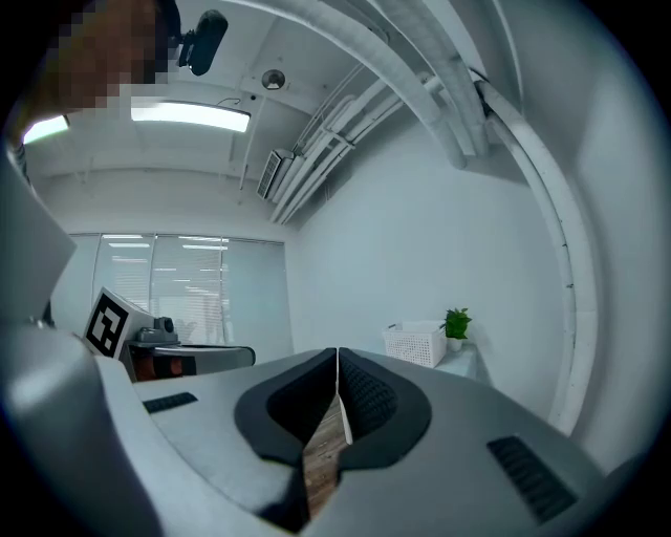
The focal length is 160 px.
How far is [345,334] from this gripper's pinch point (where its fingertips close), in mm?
1874

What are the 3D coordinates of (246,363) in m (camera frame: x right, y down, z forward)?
(-0.096, 0.100, 0.141)

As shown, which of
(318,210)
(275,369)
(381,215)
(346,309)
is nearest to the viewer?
(275,369)

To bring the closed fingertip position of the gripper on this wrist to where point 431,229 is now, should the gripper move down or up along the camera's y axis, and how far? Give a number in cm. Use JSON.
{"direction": "up", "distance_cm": 35.4}

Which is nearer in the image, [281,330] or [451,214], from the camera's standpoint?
[451,214]

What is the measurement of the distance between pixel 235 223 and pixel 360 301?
2370 millimetres

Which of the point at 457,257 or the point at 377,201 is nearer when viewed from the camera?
the point at 457,257

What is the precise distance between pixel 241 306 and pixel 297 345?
1.131 metres

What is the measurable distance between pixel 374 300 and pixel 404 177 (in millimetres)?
1171

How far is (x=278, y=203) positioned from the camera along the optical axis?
2.329 m

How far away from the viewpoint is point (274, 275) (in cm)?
263.6

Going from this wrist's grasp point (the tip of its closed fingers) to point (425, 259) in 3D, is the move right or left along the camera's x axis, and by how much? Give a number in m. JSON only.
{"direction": "right", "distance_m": 0.679}

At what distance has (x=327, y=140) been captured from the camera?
4.378ft

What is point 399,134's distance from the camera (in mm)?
1229

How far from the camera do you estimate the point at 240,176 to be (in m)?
2.360

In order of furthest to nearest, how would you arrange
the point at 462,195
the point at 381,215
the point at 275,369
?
1. the point at 381,215
2. the point at 462,195
3. the point at 275,369

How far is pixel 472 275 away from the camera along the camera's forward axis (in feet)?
2.782

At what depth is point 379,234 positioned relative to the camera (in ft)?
4.853

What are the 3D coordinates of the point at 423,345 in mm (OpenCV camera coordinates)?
(460, 410, 742)

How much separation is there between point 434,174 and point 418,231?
47.7 cm

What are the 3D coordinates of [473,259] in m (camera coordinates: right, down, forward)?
(0.883, -0.062, 0.844)

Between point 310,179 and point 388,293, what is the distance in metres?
1.662

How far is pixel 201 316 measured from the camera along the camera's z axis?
186.9 centimetres

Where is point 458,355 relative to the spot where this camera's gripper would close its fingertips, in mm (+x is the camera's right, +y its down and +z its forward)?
(737, 464, 640)

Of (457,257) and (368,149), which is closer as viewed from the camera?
(457,257)

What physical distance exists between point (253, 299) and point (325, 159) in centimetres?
225.4

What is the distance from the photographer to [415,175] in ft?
3.779
